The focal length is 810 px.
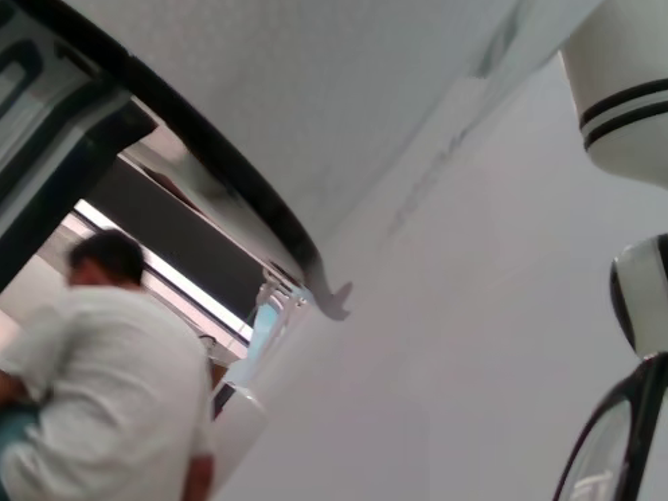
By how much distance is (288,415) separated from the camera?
80.0 centimetres

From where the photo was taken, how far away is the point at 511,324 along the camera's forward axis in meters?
0.79

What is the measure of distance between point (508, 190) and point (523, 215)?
3.0 centimetres

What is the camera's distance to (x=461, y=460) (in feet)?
2.52

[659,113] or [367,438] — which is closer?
[659,113]

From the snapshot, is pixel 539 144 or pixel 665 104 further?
pixel 539 144

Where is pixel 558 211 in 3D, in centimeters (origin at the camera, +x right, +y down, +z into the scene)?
(22.0, -3.8, 80.5)

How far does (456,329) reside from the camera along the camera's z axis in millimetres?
794

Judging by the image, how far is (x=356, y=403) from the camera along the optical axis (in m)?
0.79

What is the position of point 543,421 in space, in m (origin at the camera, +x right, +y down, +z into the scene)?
(0.194, 0.158, 0.765)

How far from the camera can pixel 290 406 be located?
80.2 centimetres

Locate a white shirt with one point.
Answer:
[109,404]

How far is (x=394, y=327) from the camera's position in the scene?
2.640 feet

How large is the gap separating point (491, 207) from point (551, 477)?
260mm

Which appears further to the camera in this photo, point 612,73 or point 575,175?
point 575,175

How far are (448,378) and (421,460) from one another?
0.263 ft

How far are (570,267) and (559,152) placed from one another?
117 mm

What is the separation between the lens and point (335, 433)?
2.589 ft
